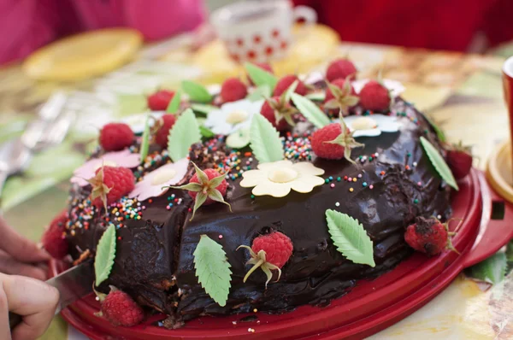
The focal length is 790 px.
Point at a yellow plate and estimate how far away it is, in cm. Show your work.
Location: (84, 55)
Edge pixels: (24, 70), (142, 40)
Apparent span = √((142 − 24)² + (70 − 40)²) = 122 px
Physical span ≈ 15.3 cm
Distance = focal length × physical span ÷ apparent span = 790 × 15.3 ÷ 122 = 99.1 cm
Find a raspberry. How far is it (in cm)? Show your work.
Location: (269, 254)
Edge pixels: (244, 281), (286, 236)
Apparent span = √((286 − 244)² + (281 − 236)²) = 62 px
Physical span ≈ 3.5 cm
Distance = focal length × physical span ÷ apparent span = 790 × 3.5 ÷ 62 = 44.6 cm
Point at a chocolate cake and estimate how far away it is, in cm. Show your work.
Location: (250, 215)
Edge pixels: (73, 256), (442, 181)
Apparent span = √((442 − 73)² + (256 − 181)²) = 377 px
Physical span ≈ 22.8 cm
Distance = focal length × physical span ÷ apparent span = 790 × 22.8 ÷ 377 = 47.8 cm
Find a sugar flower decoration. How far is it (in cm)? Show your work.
Location: (282, 178)
Edge pixels: (240, 182), (323, 172)
Apparent span = √((323 − 240)² + (182 − 172)²) = 84 px
Physical span ≈ 5.1 cm
Distance = focal length × physical span ÷ apparent span = 790 × 5.1 ÷ 84 = 48.0 cm
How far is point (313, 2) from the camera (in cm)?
120.4
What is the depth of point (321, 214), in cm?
46.9
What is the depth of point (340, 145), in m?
0.487
